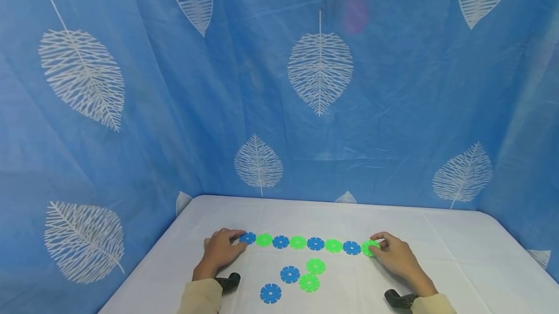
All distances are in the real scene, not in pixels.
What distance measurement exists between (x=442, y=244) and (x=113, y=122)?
2.902 feet

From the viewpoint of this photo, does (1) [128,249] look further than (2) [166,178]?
No

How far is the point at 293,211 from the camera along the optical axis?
802mm

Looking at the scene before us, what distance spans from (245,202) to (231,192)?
0.241ft

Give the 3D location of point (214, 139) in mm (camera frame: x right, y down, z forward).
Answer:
(-206, -61, 748)

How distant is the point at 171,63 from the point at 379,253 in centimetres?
76.4

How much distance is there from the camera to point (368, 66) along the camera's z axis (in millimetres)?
589

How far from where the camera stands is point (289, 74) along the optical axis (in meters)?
0.618

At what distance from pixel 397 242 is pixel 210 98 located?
0.648 m

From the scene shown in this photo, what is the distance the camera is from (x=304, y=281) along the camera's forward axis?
55.8 cm

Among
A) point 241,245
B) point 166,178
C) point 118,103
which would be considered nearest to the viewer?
point 118,103

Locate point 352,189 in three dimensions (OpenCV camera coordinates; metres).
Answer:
(0.246, 0.122, 0.791)

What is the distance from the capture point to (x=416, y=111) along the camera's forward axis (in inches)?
24.45

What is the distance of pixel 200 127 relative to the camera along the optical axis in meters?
0.727

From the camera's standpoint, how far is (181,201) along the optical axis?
0.807m

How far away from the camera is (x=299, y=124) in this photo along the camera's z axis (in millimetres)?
687

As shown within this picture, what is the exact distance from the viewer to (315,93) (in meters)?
0.641

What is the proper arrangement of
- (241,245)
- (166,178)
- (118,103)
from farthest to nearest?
(166,178)
(241,245)
(118,103)

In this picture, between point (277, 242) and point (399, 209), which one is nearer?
point (277, 242)

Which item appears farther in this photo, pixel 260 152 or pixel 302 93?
pixel 260 152

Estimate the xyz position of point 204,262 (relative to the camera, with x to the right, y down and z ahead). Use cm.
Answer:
(-17.9, 28.1, 56.3)

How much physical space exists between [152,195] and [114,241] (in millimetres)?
154

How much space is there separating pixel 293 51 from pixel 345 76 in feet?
0.495
